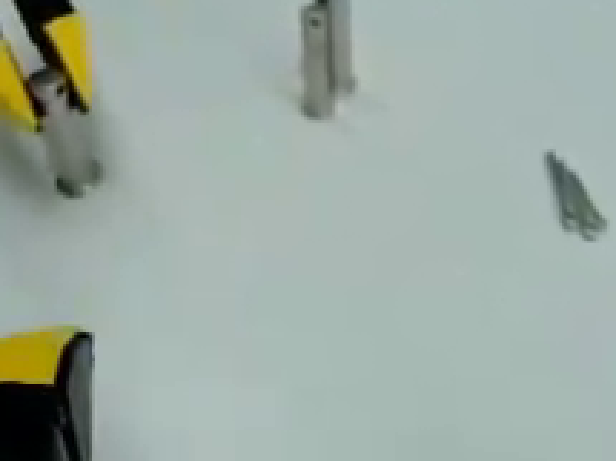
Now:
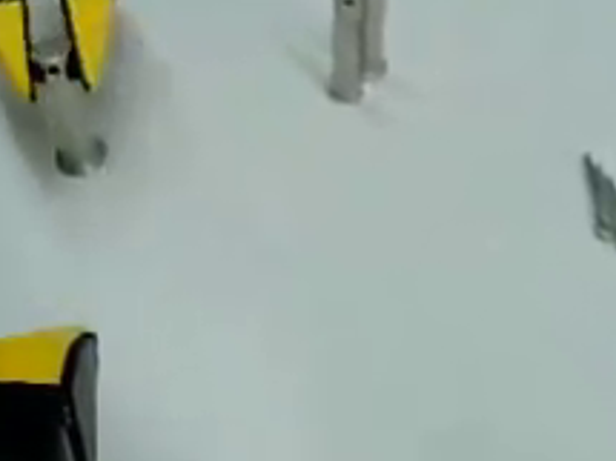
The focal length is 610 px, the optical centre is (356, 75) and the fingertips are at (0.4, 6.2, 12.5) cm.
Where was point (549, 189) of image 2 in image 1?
[517, 191]
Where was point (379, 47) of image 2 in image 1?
[347, 65]
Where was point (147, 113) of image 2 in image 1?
[128, 137]
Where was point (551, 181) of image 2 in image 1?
[519, 183]
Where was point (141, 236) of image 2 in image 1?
[130, 251]
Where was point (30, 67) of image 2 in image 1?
[31, 102]
